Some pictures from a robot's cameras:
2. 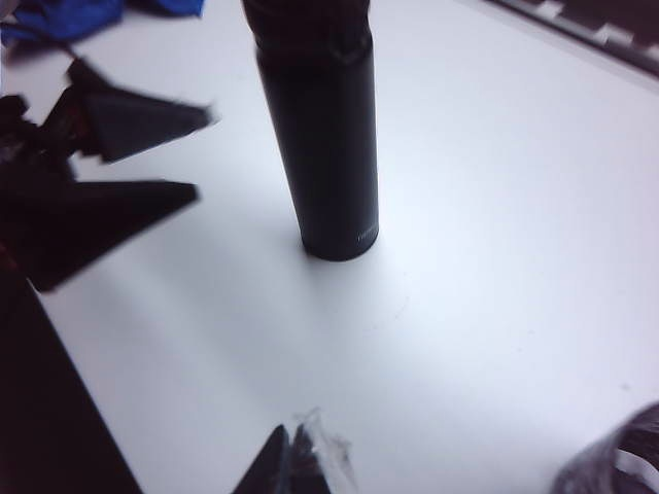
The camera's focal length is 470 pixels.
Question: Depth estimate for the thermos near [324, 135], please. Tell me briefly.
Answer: It's 10.3 inches away.

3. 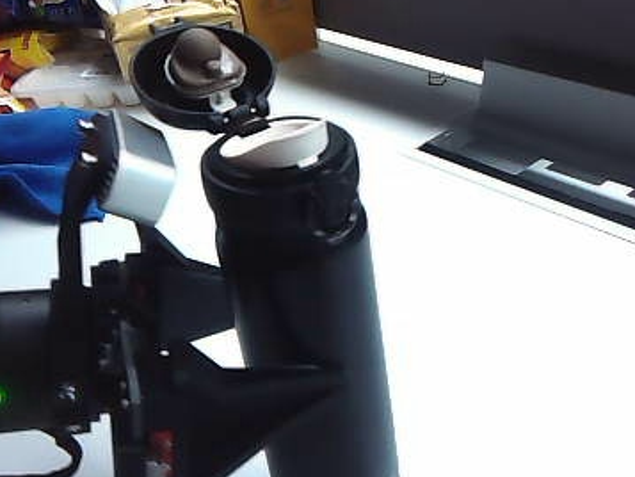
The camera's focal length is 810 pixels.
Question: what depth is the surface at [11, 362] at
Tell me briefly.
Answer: It's about 12.2 inches away.

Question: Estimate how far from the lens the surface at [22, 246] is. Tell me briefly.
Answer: The camera is 26.7 inches from the surface at [22, 246].

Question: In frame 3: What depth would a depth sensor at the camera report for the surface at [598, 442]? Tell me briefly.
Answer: Roughly 16.7 inches from the viewpoint.

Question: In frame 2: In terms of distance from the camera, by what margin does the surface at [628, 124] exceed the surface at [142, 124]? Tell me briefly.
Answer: Around 5.6 inches deeper.

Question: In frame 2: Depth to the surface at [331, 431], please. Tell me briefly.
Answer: Maybe 11.8 inches.

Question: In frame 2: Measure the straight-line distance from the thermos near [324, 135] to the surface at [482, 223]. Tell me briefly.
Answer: About 6.9 inches apart.

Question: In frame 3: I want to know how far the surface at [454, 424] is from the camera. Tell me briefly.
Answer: That's 17.7 inches.

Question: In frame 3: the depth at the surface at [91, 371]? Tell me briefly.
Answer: That's 12.3 inches.

